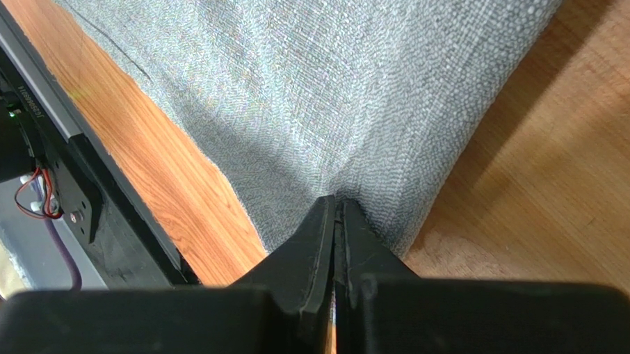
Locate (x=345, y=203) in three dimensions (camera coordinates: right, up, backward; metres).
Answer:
(0.010, -0.008, -0.140)

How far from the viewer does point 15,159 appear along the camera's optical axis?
0.347m

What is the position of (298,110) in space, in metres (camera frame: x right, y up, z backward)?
(-0.005, 0.022, -0.150)

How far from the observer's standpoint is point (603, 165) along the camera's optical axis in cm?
9.4

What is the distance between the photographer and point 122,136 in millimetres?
269

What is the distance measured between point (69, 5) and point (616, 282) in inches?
10.65

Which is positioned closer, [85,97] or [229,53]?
[229,53]

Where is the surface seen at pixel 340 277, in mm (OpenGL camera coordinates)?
(5, -19, -88)

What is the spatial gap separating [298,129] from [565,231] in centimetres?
8.7

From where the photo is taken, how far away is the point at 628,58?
0.275ft

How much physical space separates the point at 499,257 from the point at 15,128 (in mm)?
359

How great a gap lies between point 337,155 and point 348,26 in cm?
4.1

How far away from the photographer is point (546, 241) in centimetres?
11.1

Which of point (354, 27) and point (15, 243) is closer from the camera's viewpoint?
point (354, 27)

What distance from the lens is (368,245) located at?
0.102 m

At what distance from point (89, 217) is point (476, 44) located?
319mm

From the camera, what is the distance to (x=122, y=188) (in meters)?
0.325

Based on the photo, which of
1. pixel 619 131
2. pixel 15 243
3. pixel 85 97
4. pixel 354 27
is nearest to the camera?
pixel 619 131

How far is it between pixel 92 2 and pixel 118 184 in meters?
0.142

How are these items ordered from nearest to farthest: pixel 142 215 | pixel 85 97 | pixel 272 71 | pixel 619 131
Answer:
pixel 619 131 < pixel 272 71 < pixel 85 97 < pixel 142 215

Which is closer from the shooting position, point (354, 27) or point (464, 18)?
point (464, 18)

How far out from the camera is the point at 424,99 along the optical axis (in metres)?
0.113

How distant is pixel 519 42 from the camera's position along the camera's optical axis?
9.3 cm
